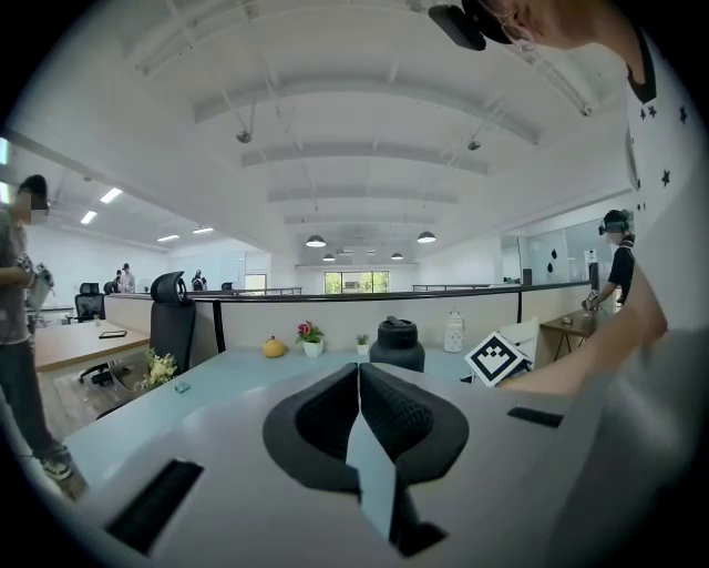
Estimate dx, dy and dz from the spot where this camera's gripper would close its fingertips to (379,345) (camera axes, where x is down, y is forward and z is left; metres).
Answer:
(0.097, 0.271, -0.048)

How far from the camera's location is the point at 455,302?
2.646ft

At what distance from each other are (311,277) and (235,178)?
4.556 m

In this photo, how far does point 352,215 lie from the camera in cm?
529.3

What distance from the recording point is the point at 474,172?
2.956 m

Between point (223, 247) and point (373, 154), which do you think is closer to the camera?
point (373, 154)

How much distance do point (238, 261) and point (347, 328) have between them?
5678 mm

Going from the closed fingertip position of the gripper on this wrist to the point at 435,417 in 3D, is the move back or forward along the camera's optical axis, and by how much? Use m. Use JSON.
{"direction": "back", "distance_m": 0.054}

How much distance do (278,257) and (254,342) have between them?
17.277 feet

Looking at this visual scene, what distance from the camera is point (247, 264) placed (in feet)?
16.635

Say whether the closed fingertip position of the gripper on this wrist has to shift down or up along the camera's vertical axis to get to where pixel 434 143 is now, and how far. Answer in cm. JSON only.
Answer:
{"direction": "up", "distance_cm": 273.1}

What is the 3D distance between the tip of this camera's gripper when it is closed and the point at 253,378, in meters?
0.577

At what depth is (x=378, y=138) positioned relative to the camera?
249.0 centimetres

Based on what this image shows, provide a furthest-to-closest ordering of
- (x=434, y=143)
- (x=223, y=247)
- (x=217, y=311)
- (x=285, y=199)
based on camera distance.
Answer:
1. (x=223, y=247)
2. (x=285, y=199)
3. (x=434, y=143)
4. (x=217, y=311)

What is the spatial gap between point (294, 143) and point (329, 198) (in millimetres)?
1803

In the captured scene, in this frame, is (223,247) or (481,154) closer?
(481,154)

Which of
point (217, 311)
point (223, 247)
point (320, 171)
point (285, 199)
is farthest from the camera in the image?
point (223, 247)

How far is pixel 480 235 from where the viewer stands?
3.727 m

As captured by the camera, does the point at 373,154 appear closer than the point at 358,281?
Yes

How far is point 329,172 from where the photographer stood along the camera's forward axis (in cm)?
345.3

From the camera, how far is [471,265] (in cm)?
424.4

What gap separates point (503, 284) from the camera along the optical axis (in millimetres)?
3510

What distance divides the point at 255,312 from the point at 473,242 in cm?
529.2

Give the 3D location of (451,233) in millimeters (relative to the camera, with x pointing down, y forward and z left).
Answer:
(-1561, 4860, -3067)

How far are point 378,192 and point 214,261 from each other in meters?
5.637

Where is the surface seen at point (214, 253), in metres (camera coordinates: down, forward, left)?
(-0.968, 4.652, 4.787)

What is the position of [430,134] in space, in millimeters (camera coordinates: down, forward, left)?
(-2670, 2307, -1348)
